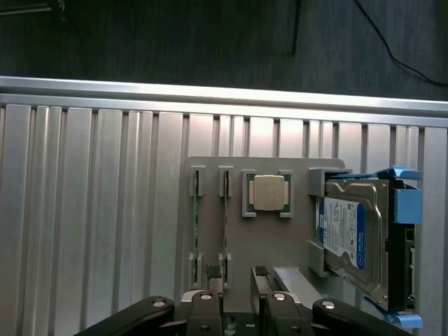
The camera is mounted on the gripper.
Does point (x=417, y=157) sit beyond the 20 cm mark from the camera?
Yes
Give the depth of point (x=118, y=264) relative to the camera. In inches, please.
13.9 in
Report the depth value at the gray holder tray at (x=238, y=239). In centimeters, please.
35.1 cm
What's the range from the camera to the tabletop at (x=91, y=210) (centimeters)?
35.4 cm
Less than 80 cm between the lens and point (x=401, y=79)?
No
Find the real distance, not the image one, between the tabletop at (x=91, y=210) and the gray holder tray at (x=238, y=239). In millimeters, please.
192 mm
